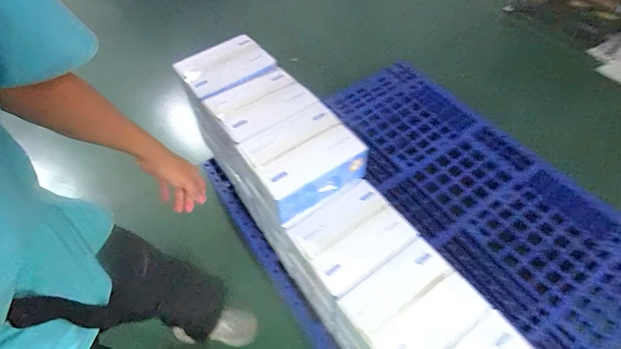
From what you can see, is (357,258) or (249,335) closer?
(357,258)

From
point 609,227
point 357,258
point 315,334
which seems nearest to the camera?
point 357,258

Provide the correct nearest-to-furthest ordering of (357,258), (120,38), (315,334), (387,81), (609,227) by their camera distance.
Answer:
(357,258) → (315,334) → (609,227) → (387,81) → (120,38)

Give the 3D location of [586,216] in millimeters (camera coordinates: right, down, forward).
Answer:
(947, 145, 1177)

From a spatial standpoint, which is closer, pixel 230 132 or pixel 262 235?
pixel 230 132

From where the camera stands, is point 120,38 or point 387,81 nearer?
point 387,81

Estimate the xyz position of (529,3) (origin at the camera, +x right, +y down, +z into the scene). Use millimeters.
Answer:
(1373, -1075, 2155)

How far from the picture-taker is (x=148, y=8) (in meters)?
2.07

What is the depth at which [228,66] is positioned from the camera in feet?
3.21

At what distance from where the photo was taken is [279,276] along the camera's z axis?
1.11m

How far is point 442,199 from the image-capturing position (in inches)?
49.36

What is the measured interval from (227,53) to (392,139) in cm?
74.7

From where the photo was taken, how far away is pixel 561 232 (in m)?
1.15

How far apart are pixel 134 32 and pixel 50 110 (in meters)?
1.98

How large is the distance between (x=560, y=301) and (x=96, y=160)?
5.270ft

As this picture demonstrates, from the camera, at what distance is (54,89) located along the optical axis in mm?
415

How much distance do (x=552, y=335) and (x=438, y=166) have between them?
0.64 m

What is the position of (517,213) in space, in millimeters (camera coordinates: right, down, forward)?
(727, 138, 1205)

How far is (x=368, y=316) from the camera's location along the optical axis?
685 millimetres

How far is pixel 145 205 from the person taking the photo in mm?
1326

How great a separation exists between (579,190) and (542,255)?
35.2 cm

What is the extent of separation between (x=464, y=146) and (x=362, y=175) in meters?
0.72

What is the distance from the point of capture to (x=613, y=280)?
105.1 cm
